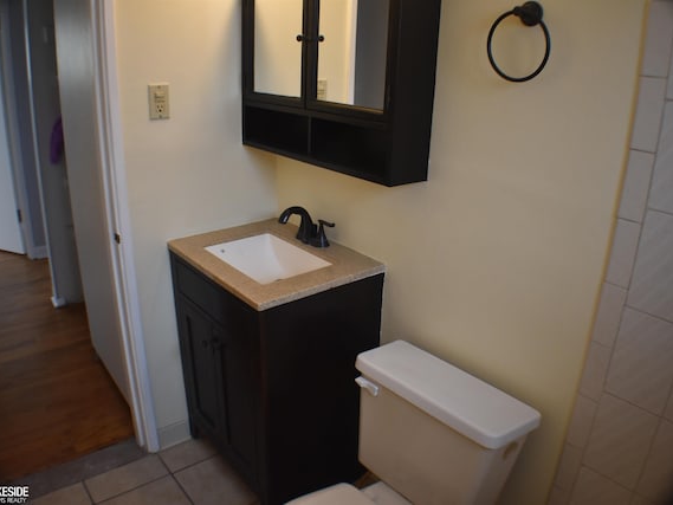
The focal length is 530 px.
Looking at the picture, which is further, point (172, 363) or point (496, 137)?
point (172, 363)

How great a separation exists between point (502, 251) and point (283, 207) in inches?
40.9

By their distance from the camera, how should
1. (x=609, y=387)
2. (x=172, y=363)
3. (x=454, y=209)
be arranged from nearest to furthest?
(x=609, y=387) → (x=454, y=209) → (x=172, y=363)

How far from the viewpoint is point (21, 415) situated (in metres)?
2.22

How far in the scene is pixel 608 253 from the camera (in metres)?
1.13

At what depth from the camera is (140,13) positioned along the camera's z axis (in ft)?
5.30

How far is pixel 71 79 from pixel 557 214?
1.83m

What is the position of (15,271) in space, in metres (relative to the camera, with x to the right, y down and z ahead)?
(-2.18, 0.13, 3.58)

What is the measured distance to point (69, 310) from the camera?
3121 millimetres

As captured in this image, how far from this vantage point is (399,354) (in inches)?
58.6

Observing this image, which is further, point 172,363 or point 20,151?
point 20,151

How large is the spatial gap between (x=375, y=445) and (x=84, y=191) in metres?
1.55

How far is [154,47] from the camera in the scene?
5.50 ft

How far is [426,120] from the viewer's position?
1.43 m

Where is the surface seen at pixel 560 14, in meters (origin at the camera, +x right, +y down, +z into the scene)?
(0.47, -0.50, 1.11)

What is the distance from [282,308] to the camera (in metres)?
1.51

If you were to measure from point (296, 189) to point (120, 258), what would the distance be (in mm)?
687

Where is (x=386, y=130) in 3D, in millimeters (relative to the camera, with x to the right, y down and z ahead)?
(130, -319, 1378)

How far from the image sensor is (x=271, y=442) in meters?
1.62

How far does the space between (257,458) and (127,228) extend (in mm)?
873

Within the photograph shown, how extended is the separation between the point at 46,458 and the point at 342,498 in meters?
1.29

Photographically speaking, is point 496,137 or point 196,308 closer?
point 496,137

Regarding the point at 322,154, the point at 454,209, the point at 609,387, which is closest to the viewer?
the point at 609,387
